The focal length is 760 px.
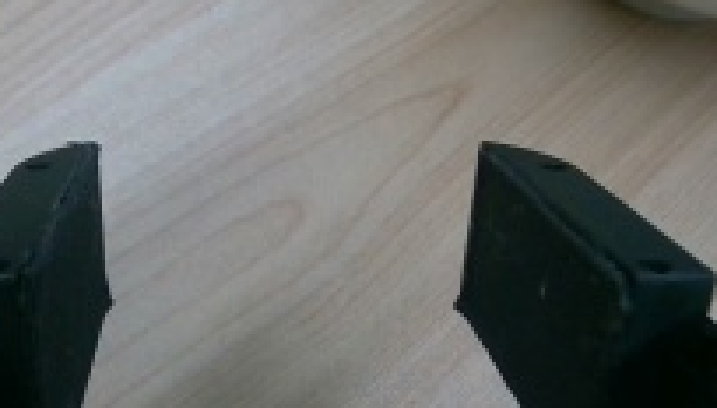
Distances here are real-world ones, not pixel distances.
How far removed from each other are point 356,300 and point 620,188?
0.219ft

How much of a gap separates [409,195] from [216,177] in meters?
0.04

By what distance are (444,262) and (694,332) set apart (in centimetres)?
7.4

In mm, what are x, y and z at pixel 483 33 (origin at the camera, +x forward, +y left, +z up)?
(184, -28, 39)

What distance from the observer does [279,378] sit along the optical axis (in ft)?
0.44

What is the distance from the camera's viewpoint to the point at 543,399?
9.3 centimetres

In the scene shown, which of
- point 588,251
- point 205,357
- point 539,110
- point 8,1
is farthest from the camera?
point 539,110

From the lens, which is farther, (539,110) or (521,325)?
(539,110)

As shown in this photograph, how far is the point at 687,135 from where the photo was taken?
18.7 cm

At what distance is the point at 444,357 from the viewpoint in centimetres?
14.5

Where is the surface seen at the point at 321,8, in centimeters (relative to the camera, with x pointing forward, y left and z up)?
(17.5, 0.9, 4.4)

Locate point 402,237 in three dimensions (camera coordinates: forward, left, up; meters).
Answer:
(0.154, -0.008, -0.007)

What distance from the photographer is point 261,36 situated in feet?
0.55

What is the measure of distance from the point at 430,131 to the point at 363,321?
4.6cm

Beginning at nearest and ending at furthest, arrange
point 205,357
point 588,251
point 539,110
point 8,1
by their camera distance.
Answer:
1. point 588,251
2. point 205,357
3. point 8,1
4. point 539,110

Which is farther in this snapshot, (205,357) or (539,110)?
(539,110)

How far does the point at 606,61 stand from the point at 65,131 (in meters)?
0.12

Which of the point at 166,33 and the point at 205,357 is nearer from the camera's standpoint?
the point at 205,357

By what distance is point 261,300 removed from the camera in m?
0.14

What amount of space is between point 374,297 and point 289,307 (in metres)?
0.02

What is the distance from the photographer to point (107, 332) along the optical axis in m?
0.13

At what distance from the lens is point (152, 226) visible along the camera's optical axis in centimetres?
14.0

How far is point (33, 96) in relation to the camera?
14.5cm
